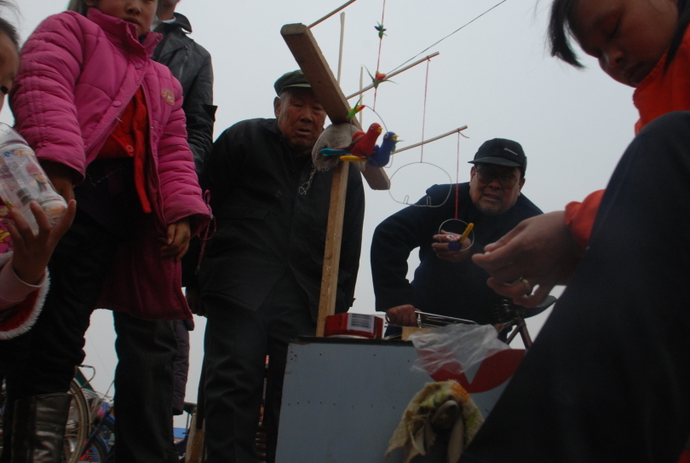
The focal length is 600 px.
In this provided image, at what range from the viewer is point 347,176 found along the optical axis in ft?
7.13

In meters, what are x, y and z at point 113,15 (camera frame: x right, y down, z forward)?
(-0.61, -0.57, 1.65)

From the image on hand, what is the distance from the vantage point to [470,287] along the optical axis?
2253mm

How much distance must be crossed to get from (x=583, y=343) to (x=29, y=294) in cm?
104

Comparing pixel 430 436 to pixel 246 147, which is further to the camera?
pixel 246 147

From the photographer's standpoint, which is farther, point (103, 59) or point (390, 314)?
point (390, 314)

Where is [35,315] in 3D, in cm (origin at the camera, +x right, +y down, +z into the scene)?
(-59, 16, 119)

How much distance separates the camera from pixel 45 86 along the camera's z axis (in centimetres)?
141

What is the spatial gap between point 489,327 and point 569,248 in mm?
347

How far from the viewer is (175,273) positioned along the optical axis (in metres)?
1.58

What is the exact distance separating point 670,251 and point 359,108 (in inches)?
73.2

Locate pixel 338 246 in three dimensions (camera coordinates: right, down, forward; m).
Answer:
(-0.02, 0.05, 2.02)

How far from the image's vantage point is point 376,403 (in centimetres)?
130

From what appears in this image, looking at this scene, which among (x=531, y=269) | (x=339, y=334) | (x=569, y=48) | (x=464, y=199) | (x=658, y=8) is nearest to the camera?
(x=531, y=269)

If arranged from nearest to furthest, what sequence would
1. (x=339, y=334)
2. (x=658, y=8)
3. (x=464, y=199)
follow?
1. (x=658, y=8)
2. (x=339, y=334)
3. (x=464, y=199)

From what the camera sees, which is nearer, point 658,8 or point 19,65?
point 658,8

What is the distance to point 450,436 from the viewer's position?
3.65 feet

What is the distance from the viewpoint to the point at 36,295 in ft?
3.91

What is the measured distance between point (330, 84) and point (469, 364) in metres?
1.37

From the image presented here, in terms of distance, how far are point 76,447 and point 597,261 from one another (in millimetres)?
4308

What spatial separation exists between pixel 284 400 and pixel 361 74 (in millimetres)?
1489

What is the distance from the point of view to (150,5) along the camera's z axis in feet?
5.56

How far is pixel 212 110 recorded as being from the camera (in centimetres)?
212
